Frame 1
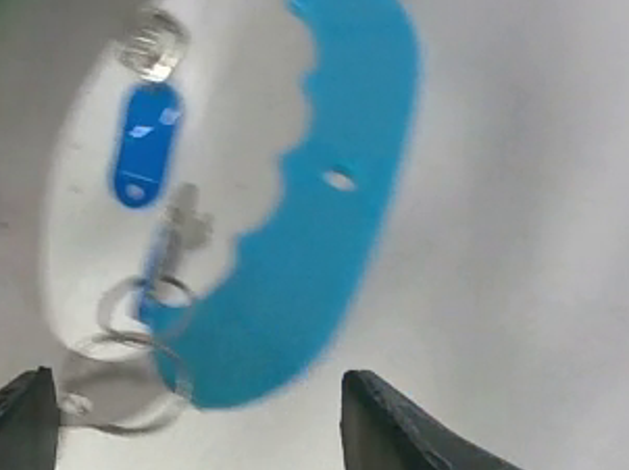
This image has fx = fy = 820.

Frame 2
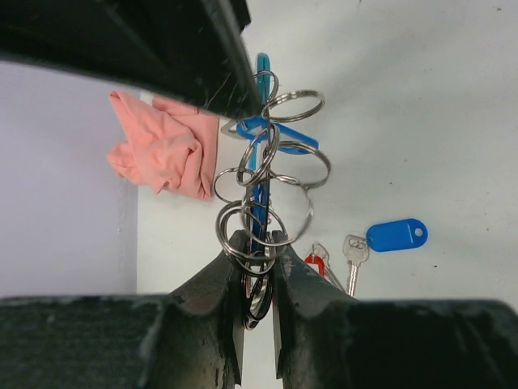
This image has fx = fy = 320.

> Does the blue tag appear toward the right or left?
right
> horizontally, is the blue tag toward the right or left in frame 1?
left
